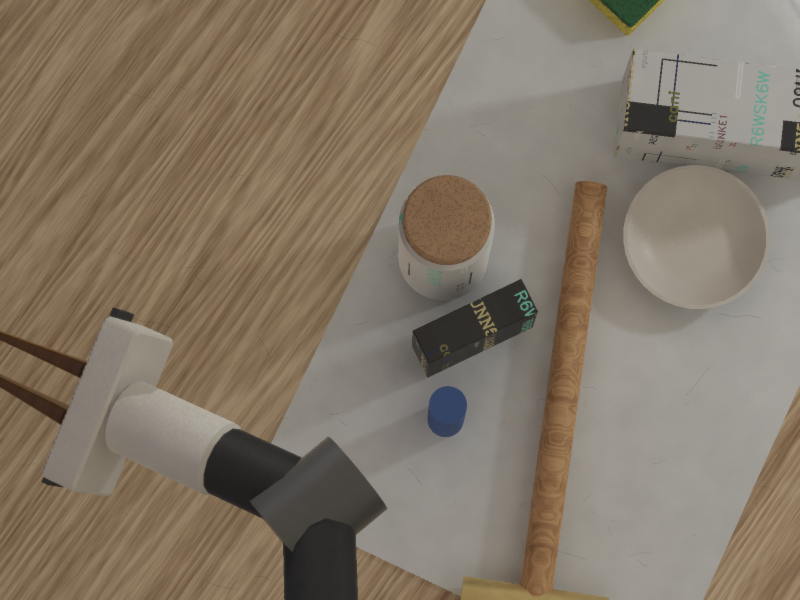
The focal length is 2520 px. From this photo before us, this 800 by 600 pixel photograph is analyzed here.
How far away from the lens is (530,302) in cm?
187.2

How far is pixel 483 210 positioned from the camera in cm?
180.8

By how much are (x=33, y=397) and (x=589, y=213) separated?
1.715ft

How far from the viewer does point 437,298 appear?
1935 millimetres

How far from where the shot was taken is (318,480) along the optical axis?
1.50m

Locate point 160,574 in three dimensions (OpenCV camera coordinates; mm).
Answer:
(-182, 208, 1912)

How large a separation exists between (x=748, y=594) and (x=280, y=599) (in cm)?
35.5

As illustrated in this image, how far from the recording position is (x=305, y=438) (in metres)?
1.93

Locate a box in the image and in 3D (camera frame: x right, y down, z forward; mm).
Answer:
[474,328], at (55, 21, 1869)

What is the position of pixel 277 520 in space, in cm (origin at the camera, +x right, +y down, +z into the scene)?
(-7.3, 13.1, 149.4)

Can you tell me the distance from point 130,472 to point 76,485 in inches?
14.30

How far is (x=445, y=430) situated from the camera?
6.196 feet

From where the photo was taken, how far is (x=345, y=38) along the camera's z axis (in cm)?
198.6

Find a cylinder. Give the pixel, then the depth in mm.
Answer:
[446, 411], 1852 mm

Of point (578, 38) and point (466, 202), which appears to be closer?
point (466, 202)

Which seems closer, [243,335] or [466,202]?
[466,202]

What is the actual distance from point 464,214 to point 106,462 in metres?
0.36

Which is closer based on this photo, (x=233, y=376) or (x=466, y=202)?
(x=466, y=202)

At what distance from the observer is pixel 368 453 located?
1.93m
